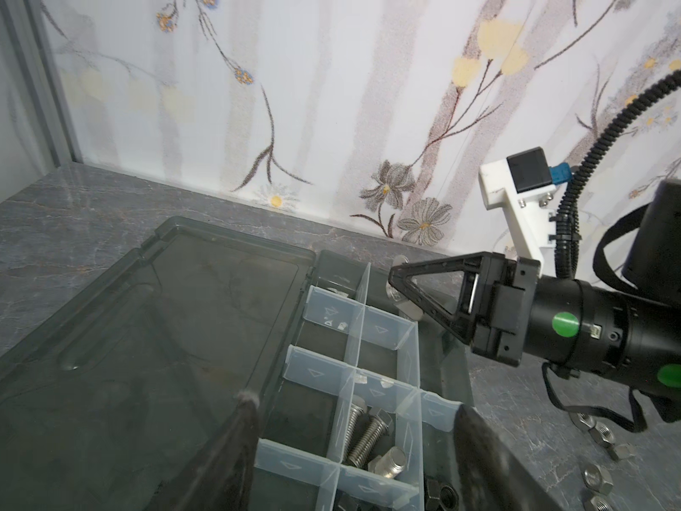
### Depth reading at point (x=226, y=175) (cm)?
About 47.8 cm.

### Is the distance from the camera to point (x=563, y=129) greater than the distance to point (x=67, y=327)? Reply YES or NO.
YES.

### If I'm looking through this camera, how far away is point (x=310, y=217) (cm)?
About 52.9 cm.

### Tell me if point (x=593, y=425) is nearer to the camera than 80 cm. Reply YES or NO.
YES.

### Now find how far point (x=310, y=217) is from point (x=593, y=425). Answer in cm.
About 49.0 cm.

